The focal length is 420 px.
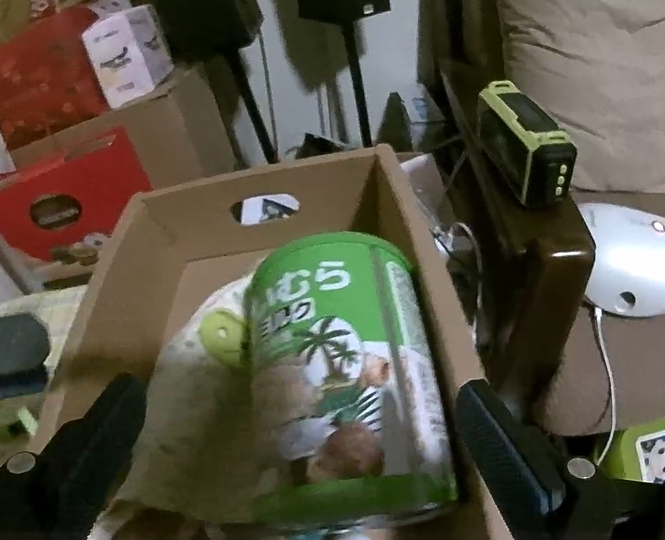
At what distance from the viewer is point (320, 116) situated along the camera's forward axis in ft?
3.359

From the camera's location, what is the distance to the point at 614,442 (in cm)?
46.3

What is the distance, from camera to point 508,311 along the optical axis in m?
0.424

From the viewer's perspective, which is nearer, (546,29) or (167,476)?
(167,476)

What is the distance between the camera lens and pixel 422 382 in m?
0.178

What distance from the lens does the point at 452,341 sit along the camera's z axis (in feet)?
0.626

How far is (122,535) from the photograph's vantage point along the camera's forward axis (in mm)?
200

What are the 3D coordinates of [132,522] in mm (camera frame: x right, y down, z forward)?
(-125, 165, 209)

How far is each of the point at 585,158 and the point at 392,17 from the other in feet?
1.792

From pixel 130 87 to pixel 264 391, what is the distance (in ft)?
2.091

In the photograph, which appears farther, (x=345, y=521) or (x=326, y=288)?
(x=326, y=288)

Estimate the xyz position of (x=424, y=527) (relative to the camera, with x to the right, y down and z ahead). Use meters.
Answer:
(0.055, 0.146, 0.200)

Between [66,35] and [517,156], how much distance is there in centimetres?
68.7

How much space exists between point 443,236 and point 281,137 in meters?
0.663

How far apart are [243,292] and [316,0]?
2.207 feet

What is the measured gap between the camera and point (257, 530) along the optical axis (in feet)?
0.689

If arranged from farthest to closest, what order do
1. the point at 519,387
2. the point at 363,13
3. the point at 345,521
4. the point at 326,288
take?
1. the point at 363,13
2. the point at 519,387
3. the point at 326,288
4. the point at 345,521

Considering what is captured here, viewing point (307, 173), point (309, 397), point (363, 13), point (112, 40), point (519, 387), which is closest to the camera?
point (309, 397)

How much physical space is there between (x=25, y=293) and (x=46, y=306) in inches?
13.73

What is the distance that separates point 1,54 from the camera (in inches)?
18.68

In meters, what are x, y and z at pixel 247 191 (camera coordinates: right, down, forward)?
(-0.072, -0.067, 0.346)

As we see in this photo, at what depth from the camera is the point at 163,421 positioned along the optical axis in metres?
0.214

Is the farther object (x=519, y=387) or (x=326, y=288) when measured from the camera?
(x=519, y=387)
